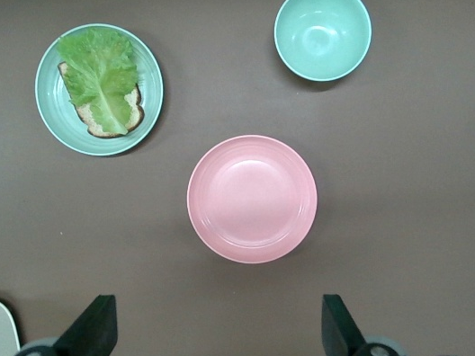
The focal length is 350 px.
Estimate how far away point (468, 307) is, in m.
0.55
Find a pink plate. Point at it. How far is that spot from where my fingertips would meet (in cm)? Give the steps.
Where the fingertips would meet: at (220, 302), depth ≈ 16.4 cm
Pink plate: at (252, 193), depth ≈ 55.3 cm
Forward = object depth − fingertip depth = 55.3 − 16.4 = 38.9 cm
Right of the fingertips ≈ 2.6 cm
Down from the fingertips ≈ -2.7 cm
Total distance = √(forward² + right² + down²) = √(38.9² + 2.6² + (-2.7)²) = 39.1 cm
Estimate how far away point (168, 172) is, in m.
0.56
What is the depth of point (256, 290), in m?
0.57
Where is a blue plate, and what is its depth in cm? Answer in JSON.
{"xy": [58, 113], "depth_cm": 54.4}
